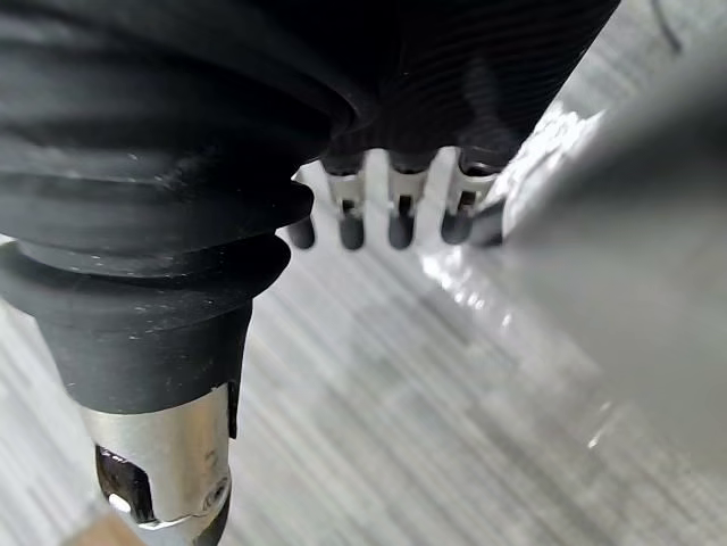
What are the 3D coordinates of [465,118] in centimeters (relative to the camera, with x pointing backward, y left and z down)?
(-10.0, -3.2, -4.9)

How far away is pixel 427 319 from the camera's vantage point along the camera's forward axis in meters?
0.604

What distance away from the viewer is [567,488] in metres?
0.570

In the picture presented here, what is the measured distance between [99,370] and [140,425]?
0.022 m

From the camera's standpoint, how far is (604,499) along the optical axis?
1.834 ft

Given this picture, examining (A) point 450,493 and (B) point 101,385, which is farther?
(A) point 450,493

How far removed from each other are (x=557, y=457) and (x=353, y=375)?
360 millimetres

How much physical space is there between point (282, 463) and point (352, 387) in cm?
23.1

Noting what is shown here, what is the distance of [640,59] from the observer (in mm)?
562

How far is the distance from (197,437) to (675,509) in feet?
2.530

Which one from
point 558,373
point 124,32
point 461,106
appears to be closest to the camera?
point 124,32

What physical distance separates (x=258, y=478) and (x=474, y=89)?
2.651 feet

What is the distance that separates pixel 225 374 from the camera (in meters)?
0.084

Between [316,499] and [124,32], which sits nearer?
[124,32]

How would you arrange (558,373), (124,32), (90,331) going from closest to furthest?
1. (124,32)
2. (90,331)
3. (558,373)

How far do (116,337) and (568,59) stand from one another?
115 mm

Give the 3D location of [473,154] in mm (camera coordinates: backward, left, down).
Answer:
(-120, -41, -46)

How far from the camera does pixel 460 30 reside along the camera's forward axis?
2.72 inches

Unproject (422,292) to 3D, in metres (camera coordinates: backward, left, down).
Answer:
(-0.603, -0.117, 0.010)

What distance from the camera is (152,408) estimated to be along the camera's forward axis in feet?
0.260

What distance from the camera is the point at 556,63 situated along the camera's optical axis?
7.9cm

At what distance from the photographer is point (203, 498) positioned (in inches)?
6.06

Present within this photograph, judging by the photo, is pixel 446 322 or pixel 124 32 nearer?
pixel 124 32
